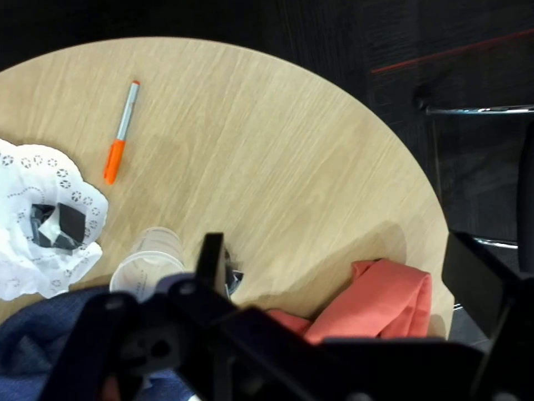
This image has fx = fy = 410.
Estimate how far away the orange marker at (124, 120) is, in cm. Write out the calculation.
True size ≈ 13.9 cm
Endpoints: (107, 183), (136, 81)
Apparent size = √((136 − 107)² + (183 − 81)²) = 106 px
Depth = focal length × true size ÷ apparent size = 410 × 13.9 ÷ 106 = 53.8 cm
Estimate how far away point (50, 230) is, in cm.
51.7
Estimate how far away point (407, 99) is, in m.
1.45
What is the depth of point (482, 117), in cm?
151.6
